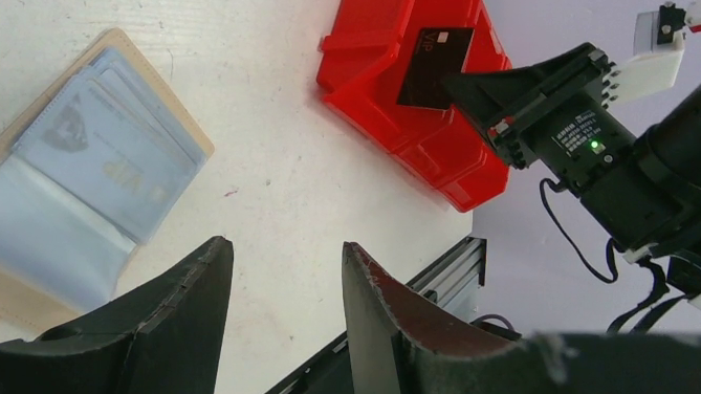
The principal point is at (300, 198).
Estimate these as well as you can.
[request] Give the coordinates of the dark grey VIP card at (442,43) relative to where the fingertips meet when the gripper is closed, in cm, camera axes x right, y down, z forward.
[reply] [14.0, -16.4, 28.0]
